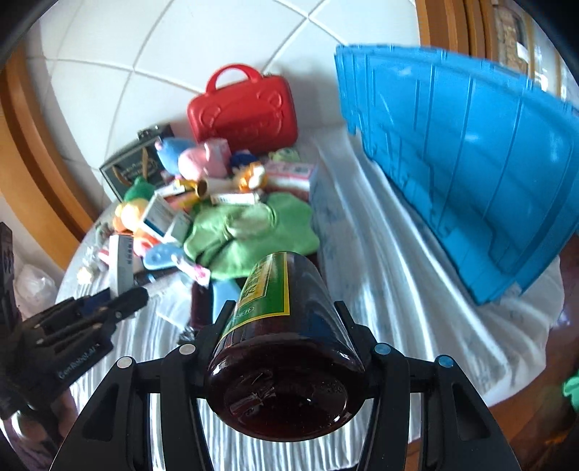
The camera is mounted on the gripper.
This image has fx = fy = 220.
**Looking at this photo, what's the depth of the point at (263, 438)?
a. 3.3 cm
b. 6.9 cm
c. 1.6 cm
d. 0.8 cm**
b. 6.9 cm

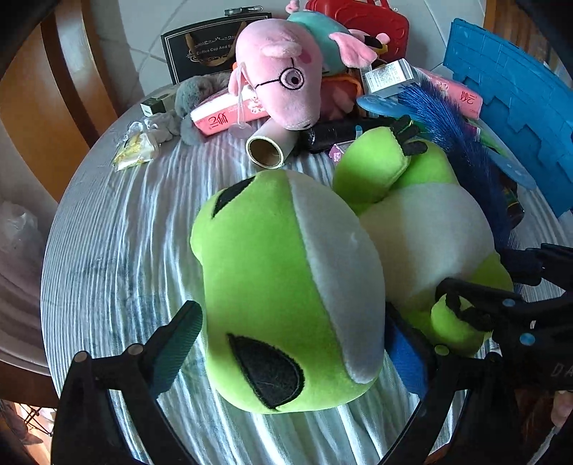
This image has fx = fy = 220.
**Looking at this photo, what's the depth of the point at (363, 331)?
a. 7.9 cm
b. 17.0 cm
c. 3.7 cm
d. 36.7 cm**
a. 7.9 cm

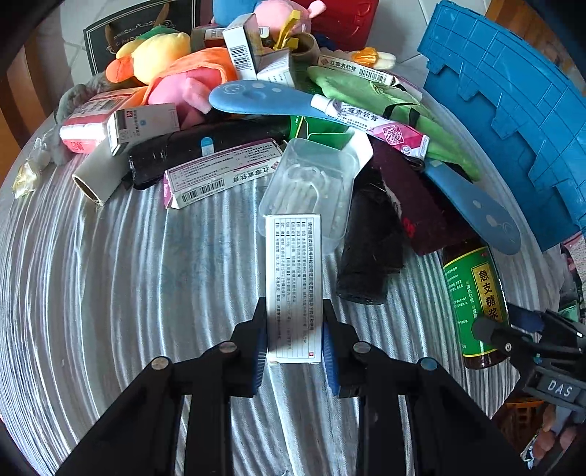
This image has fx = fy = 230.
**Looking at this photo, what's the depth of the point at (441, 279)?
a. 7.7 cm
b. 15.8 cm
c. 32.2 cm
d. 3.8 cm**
b. 15.8 cm

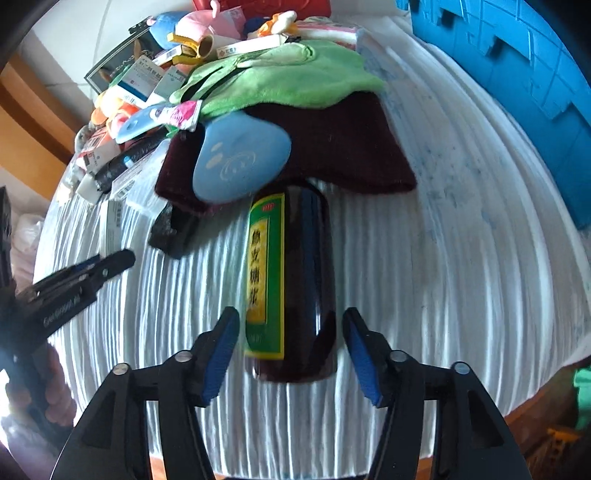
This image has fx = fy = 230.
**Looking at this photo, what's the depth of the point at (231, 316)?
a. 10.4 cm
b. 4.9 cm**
a. 10.4 cm

